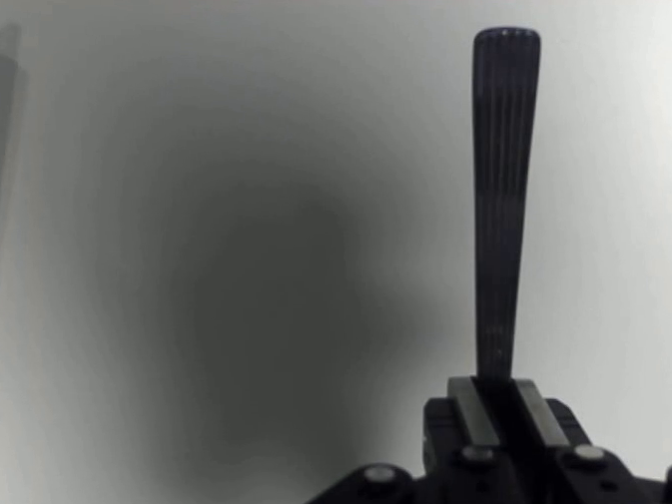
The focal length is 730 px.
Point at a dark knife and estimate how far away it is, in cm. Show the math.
Location: (507, 47)
Endpoints: (491, 377), (507, 28)
Size in the image = √((507 - 491)² + (377 - 28)²) = 349 px
Real size ≈ 7.8 cm
Distance from the camera = focal length × real size / size in the image = 730 × 7.8 / 349 = 16.3 cm
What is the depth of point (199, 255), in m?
0.356
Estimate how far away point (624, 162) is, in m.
0.312
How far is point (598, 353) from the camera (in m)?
0.336
